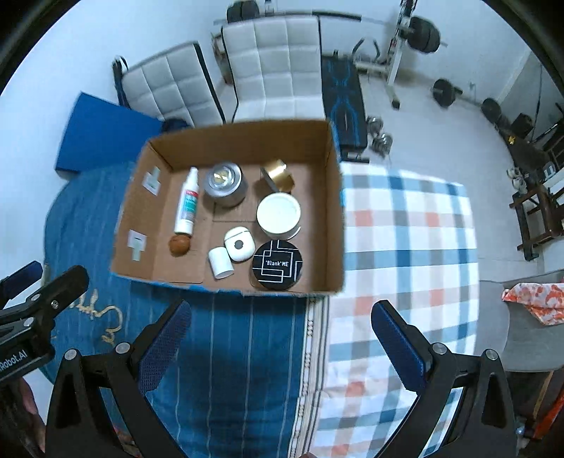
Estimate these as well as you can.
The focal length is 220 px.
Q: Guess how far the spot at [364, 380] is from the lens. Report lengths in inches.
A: Somewhere near 10.8 in.
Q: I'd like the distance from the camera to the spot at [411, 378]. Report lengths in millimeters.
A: The camera is 62 mm from the spot at [411, 378].
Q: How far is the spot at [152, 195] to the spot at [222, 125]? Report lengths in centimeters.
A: Estimated: 18.6 cm.
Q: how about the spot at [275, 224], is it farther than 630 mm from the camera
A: no
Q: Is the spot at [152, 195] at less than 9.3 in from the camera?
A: no
